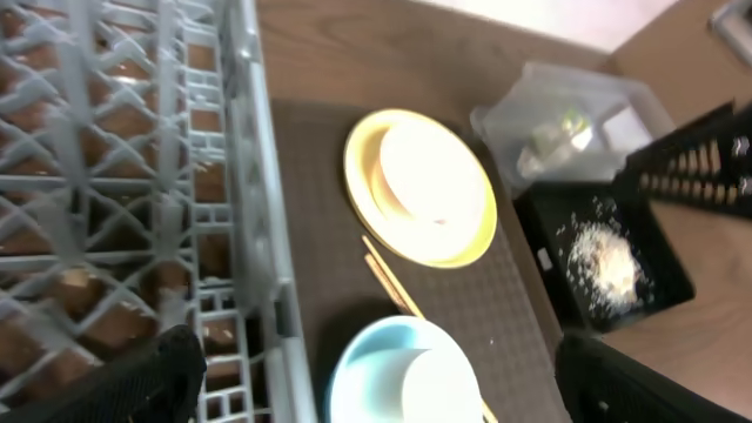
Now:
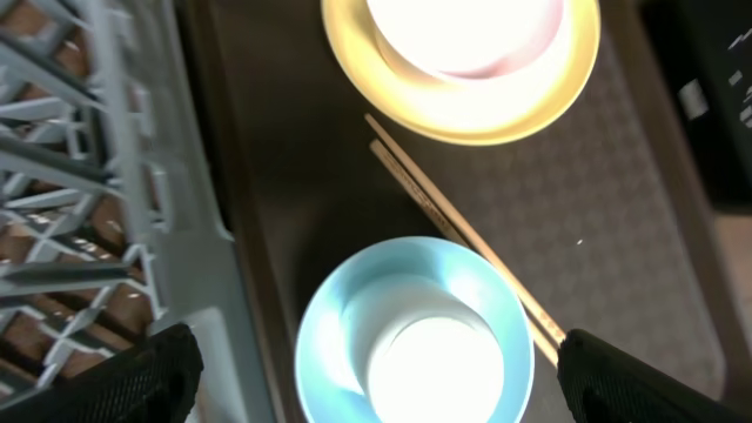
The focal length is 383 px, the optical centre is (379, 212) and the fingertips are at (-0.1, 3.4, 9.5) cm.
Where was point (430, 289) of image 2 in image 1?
[421, 349]
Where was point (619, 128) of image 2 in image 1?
[507, 270]
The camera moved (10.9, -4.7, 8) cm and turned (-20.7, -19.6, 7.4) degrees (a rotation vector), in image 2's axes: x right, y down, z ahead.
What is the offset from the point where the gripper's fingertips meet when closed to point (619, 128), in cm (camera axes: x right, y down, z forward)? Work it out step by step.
In image 1: (507, 270)
Lens distortion: small
Without the rotation = (507, 270) rotated by (20.7, 19.6, -7.4) degrees = (683, 95)
Parallax in x = 683 − 619 = 64 px
Pixels from centre = 683 − 379 = 304 px
Depth = (focal length × move right − pixels from centre × move ahead) ÷ parallax = (383 × 10.9 − 304 × 8) ÷ 64 = (4174.7 − 2432) ÷ 64 = 1742.7 ÷ 64 = 27.2 cm
Right of the camera ≈ 17.3 cm
Down from the camera ≈ -6.0 cm
From the fingertips = (right, down, depth) − fingertips = (17.3, -6.0, 27.2) − (-0.1, 3.4, 9.5) = (17.4, -9.4, 17.7) cm
Between the fingers? no
